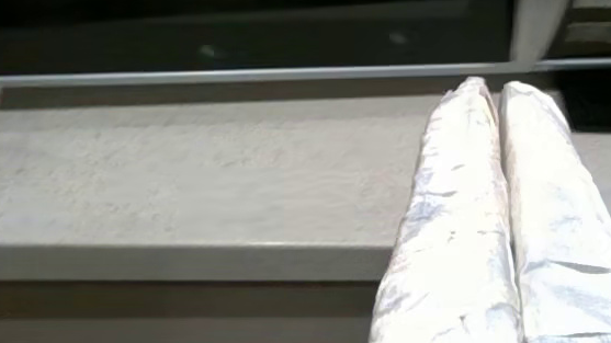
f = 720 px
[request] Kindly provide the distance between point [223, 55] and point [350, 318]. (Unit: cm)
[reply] 20.2
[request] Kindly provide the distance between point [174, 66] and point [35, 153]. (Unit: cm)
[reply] 11.0
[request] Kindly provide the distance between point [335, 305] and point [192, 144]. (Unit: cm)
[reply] 14.8
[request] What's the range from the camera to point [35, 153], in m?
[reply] 0.512
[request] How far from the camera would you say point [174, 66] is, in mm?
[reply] 501
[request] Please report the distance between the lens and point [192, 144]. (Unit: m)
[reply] 0.511
